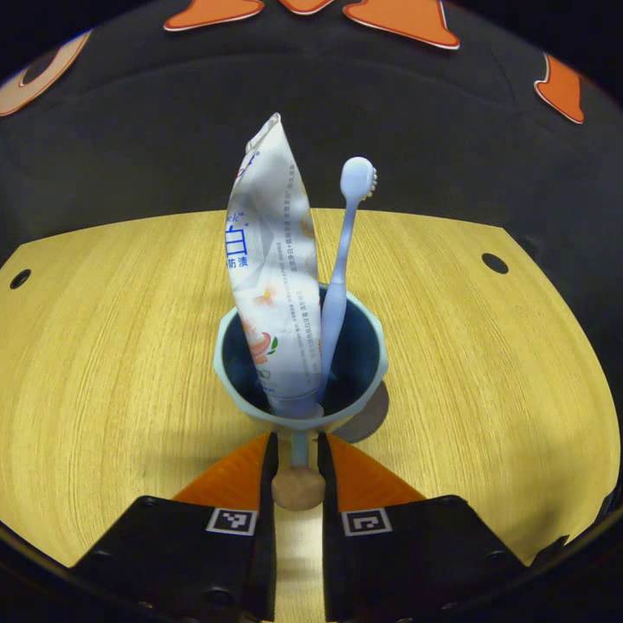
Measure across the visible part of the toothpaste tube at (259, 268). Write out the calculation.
Physical size ≈ 3.3 cm
Opposite edges: (228, 271), (316, 263)
Apparent size = √((316 - 228)² + (271 - 263)²) = 88 px
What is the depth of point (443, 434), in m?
0.203
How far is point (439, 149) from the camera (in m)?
0.334
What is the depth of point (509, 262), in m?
0.391
